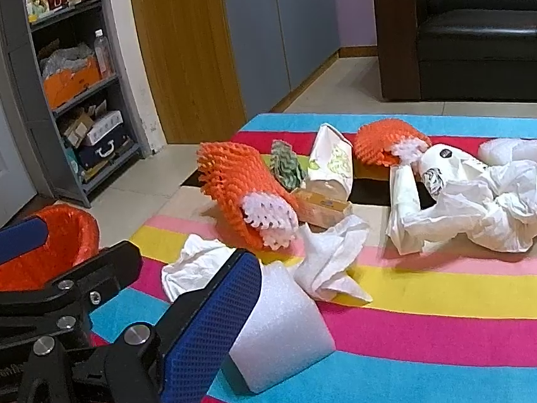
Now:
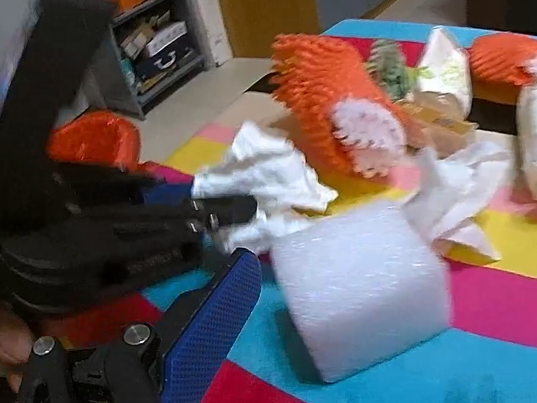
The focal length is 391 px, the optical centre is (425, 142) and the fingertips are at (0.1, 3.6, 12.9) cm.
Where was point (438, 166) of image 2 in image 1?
[313, 238]
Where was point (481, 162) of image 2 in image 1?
[347, 231]
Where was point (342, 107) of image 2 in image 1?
[248, 199]
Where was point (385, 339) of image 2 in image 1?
[288, 358]
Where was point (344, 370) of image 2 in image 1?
[265, 384]
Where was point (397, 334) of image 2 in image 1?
[296, 355]
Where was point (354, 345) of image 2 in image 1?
[268, 367]
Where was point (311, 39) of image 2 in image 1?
[224, 146]
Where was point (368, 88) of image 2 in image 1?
[267, 183]
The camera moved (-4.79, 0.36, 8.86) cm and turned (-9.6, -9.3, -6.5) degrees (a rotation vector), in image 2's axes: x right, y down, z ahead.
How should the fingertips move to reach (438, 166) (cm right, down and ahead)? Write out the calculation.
In image 1: (313, 238)
Lens distortion: too large to triangulate
Estimated depth ≈ 20.3 cm
Right of the camera = (x − centre x) × depth ÷ focal length = (438 − 425) × 20.3 ÷ 391 = 0.7 cm
Down from the camera = (y − centre y) × depth ÷ focal length = (166 − 142) × 20.3 ÷ 391 = 1.2 cm
Offset = (right, down, depth) − fingertips = (0.7, 1.2, 20.3) − (0.1, 3.6, 12.9) = (0.6, -2.4, 7.4) cm
Is that point where the fingertips would close? no
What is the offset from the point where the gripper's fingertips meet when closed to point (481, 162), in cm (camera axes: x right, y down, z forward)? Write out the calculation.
In image 1: (347, 231)
Lens distortion: small
Without the rotation = (347, 231) rotated by (9.6, 9.3, 6.5) degrees = (407, 158)
Disparity in x = 407 − 481 = -74 px
Pixels from centre = 407 − 425 = -18 px
Depth = (focal length × move right − pixels from centre × move ahead) ÷ disparity = (391 × (-4.79) − (-18) × 8.86) ÷ (-74) = (-1872.89 − (-159.48)) ÷ (-74) = -1713.41 ÷ (-74) = 23.2 cm
Right of the camera = (x − centre x) × depth ÷ focal length = (481 − 425) × 23.2 ÷ 391 = 3.3 cm
Down from the camera = (y − centre y) × depth ÷ focal length = (162 − 142) × 23.2 ÷ 391 = 1.2 cm
Offset = (right, down, depth) − fingertips = (3.3, 1.2, 23.2) − (0.1, 3.6, 12.9) = (3.2, -2.4, 10.3) cm
Is that point where the fingertips would close? no
